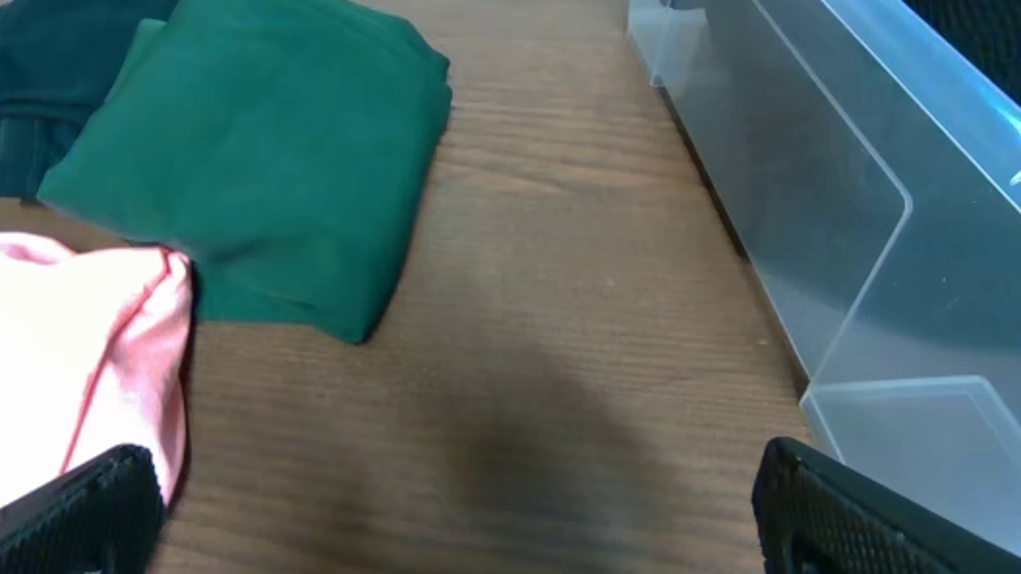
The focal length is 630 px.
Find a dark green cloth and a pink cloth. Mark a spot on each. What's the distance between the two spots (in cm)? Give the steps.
Dark green cloth: pixel (250, 157), depth ≈ 23.8 cm
Pink cloth: pixel (0, 339), depth ≈ 20.1 cm
Offset across the image ≈ 9.5 cm
Depth offset = 23.8 − 20.1 = 3.7 cm
Distance = √(offset across the image² + depth offset²) = √(9.5² + 3.7²) = 10.2 cm
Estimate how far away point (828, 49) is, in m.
0.181
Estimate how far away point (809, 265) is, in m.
0.219
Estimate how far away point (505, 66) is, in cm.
38.4
